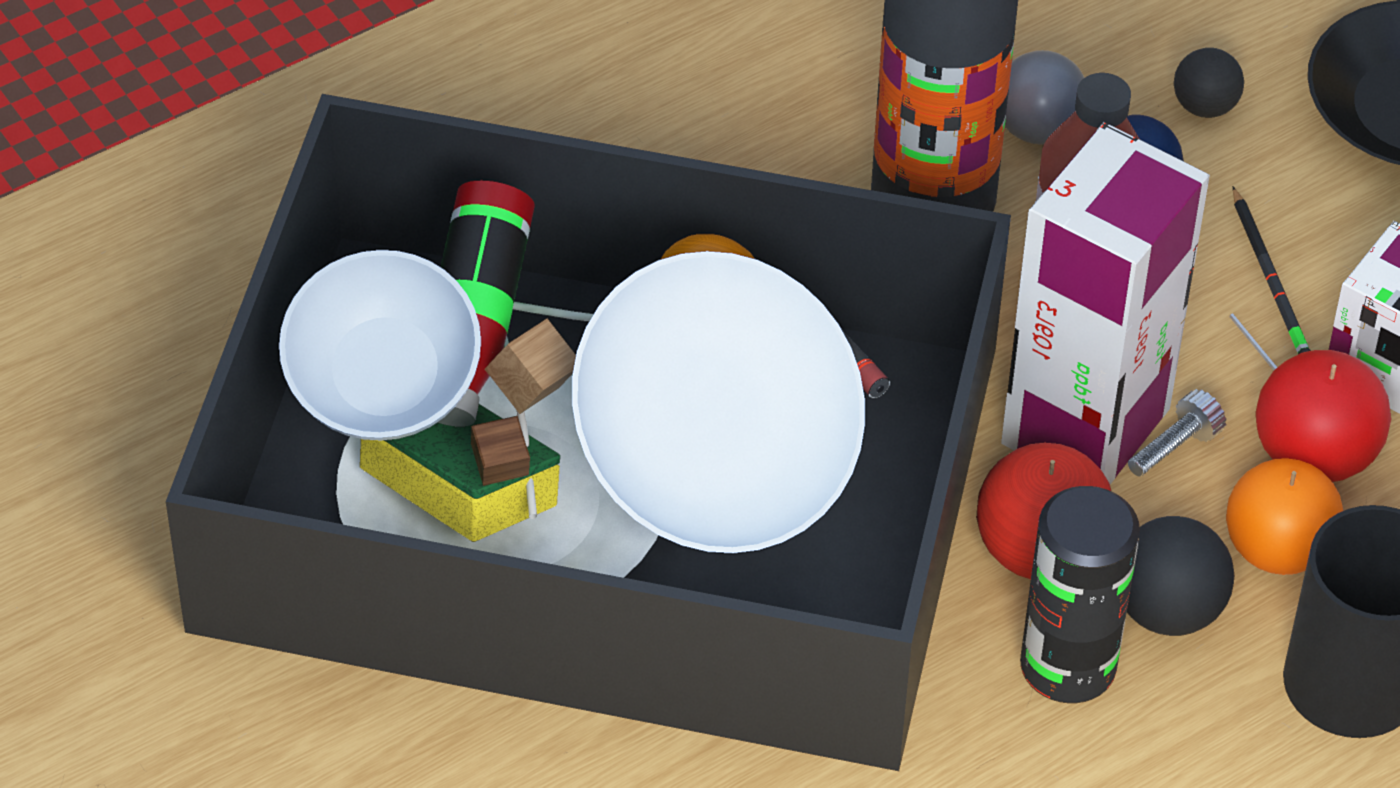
The distance of the can at (1079, 593) from the cube at (532, 366) is about 1.1 ft.
Measured from the camera, the farther of the ball at (1208, 82) and the can at (1079, 593) is the ball.
